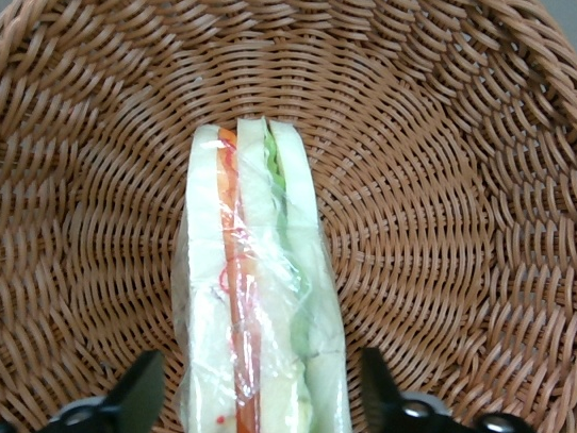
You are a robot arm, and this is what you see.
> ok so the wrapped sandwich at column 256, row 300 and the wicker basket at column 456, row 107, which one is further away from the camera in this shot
wicker basket
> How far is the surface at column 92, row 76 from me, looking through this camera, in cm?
19.1
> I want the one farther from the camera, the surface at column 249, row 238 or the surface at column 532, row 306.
surface at column 532, row 306
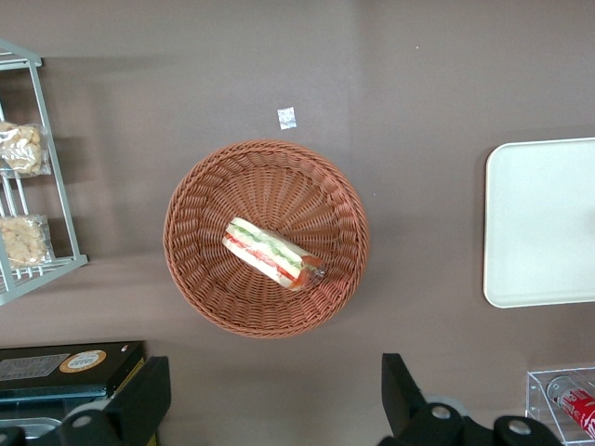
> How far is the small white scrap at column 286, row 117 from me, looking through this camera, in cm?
54.3
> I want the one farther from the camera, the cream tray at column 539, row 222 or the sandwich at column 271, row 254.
cream tray
